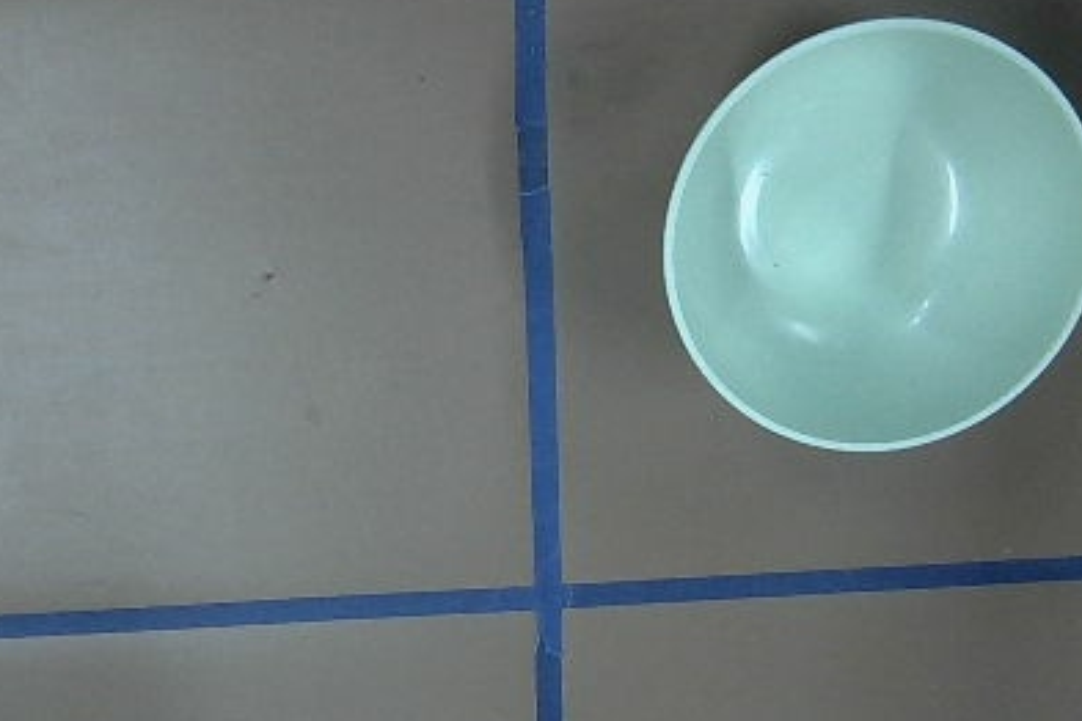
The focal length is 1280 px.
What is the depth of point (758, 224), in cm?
43.5
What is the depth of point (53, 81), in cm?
42.0
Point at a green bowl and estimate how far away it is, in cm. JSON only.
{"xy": [885, 229], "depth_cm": 43.6}
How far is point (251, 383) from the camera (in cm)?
45.3
